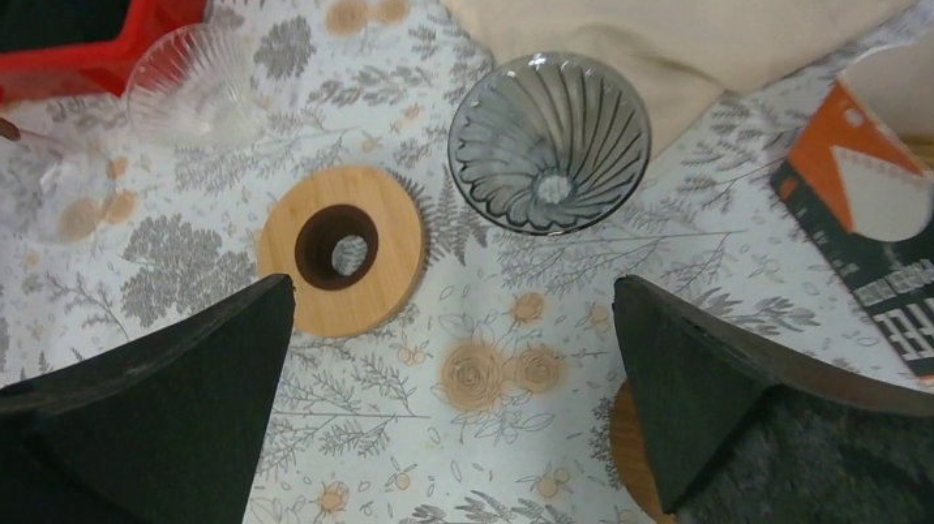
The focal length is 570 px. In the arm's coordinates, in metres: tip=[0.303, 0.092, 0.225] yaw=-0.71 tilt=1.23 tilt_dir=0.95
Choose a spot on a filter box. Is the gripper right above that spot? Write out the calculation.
Filter box: pixel (902, 257)
Where the gripper would land: (544, 363)
Error right in the picture ≈ 0.174 m
Error up in the picture ≈ 0.036 m
Picture right, in the arm's axes = (cos(yaw), sin(yaw)) = (cos(-0.71), sin(-0.71)) = (0.758, -0.652)
Picture up, in the arm's axes = (-sin(yaw), cos(yaw)) = (0.652, 0.758)
Move = error right * picture right + error up * picture up = 0.174 * (0.758, -0.652) + 0.036 * (0.652, 0.758) = (0.155, -0.086) m
Target = tip + move = (0.303, 0.092) + (0.155, -0.086) = (0.458, 0.006) m
Distance to move = sqrt(0.155^2 + (-0.086)^2) = 0.177 m
Lined up (within 0.02 m)? 0.177 >= 0.02, so no
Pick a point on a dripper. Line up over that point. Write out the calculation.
Dripper: pixel (551, 141)
Where the gripper would land: (544, 363)
Error right in the picture ≈ 0.014 m
Error up in the picture ≈ 0.135 m
Picture right, in the arm's axes = (cos(yaw), sin(yaw)) = (cos(-0.71), sin(-0.71)) = (0.758, -0.652)
Picture up, in the arm's axes = (-sin(yaw), cos(yaw)) = (0.652, 0.758)
Move = error right * picture right + error up * picture up = 0.014 * (0.758, -0.652) + 0.135 * (0.652, 0.758) = (0.099, 0.093) m
Target = tip + move = (0.303, 0.092) + (0.099, 0.093) = (0.402, 0.185) m
Distance to move = sqrt(0.099^2 + 0.093^2) = 0.136 m
Lined up already (within 0.02 m)? 0.136 >= 0.02, so no
